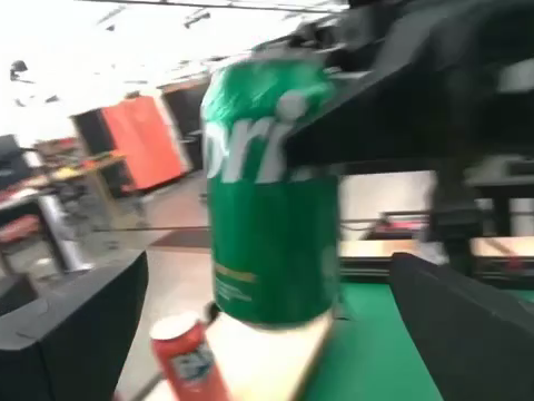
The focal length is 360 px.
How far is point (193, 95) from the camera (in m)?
4.50
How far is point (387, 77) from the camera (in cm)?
13.8
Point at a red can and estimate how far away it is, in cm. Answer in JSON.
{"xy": [183, 351], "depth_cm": 41.0}
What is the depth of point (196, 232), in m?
3.97
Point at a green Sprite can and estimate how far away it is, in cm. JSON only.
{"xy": [274, 222], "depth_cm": 15.5}
